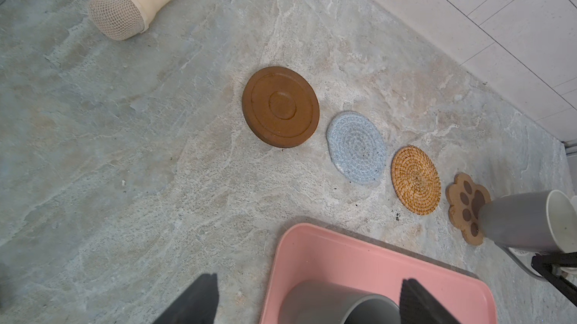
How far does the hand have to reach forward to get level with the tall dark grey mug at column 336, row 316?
0.055 m.

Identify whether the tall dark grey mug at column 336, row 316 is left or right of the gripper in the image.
Right.

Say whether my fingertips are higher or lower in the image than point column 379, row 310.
Higher.

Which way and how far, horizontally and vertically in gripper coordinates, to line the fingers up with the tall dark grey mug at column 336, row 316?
Right by 0.019 m; down by 0.117 m.

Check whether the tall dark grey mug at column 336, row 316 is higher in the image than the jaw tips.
No.

